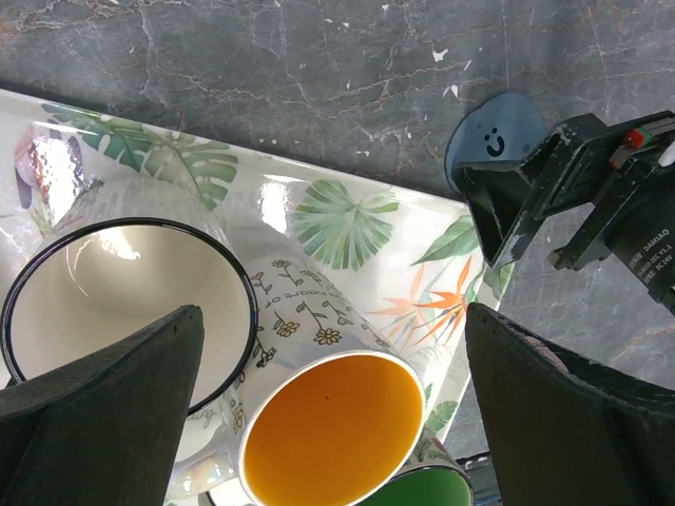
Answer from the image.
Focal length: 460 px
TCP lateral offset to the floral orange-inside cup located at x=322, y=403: Left by 0.3 inches
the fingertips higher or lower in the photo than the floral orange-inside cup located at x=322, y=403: Higher
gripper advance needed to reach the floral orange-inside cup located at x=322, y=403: 0.8 inches
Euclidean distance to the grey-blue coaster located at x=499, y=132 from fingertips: 9.2 inches
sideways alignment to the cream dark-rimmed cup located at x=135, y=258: Left by 4.2 inches
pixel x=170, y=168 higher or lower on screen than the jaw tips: Higher
